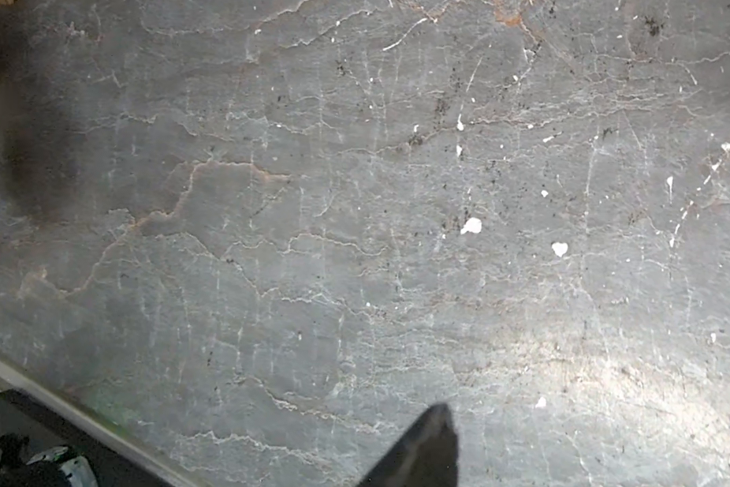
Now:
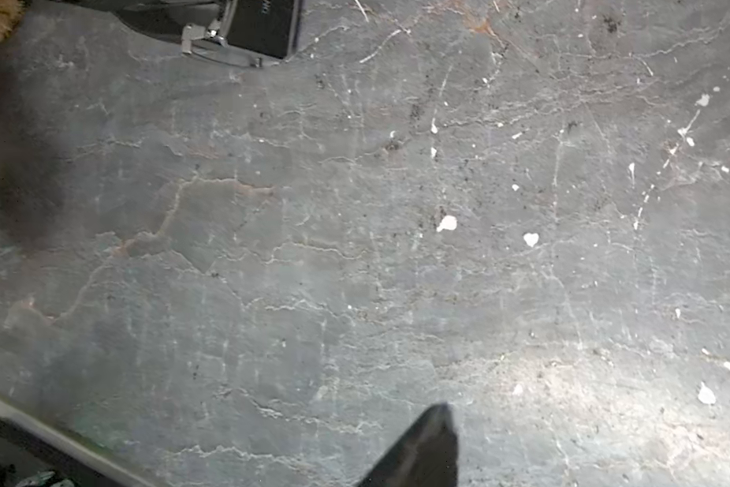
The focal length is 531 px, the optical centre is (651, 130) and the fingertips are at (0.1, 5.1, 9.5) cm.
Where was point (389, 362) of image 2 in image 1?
[408, 364]
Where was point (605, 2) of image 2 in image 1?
[647, 2]
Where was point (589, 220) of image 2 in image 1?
[622, 233]
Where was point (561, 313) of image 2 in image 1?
[589, 328]
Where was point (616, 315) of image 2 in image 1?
[647, 334]
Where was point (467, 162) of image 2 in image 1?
[494, 164]
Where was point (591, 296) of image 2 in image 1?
[621, 312]
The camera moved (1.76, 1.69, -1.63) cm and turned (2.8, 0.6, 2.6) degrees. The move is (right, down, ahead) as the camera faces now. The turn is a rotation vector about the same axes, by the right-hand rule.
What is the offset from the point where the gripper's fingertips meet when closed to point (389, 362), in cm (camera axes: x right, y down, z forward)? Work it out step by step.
Same point in image 1: (408, 364)
Lens distortion: small
Corrected for the turn = (408, 364) rotated by (-2.8, -0.6, -2.6) degrees = (407, 408)
Parallax in y = 408 − 362 = 46 px
Pixels from centre = 408 − 130 = 278 px
Depth = (focal length × move down − pixels from centre × move ahead) ÷ parallax = (531 × 1.69 − 278 × (-1.63)) ÷ 46 = (897.39 − (-453.14)) ÷ 46 = 1350.53 ÷ 46 = 29.4 cm
Right of the camera ≈ -14.4 cm
Down from the camera ≈ 11.9 cm
From the fingertips = (right, down, depth) − fingertips = (-14.4, 11.9, 29.4) − (0.1, 5.1, 9.5) = (-14.5, 6.8, 19.9) cm
Would the fingertips close on that exact spot? no
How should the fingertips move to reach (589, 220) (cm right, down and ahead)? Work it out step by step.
Same point in image 1: (622, 233)
Lens distortion: small
Corrected for the turn = (622, 233) rotated by (-2.8, -0.6, -2.6) degrees = (621, 262)
Parallax in y = 262 − 220 = 42 px
Pixels from centre = 262 − 130 = 132 px
Depth = (focal length × move down − pixels from centre × move ahead) ÷ parallax = (531 × 1.69 − 132 × (-1.63)) ÷ 42 = (897.39 − (-215.16)) ÷ 42 = 1112.55 ÷ 42 = 26.5 cm
Right of the camera ≈ -3.1 cm
Down from the camera ≈ 4.2 cm
From the fingertips = (right, down, depth) − fingertips = (-3.1, 4.2, 26.5) − (0.1, 5.1, 9.5) = (-3.2, -0.9, 17.0) cm
Would the fingertips close on that exact spot? no
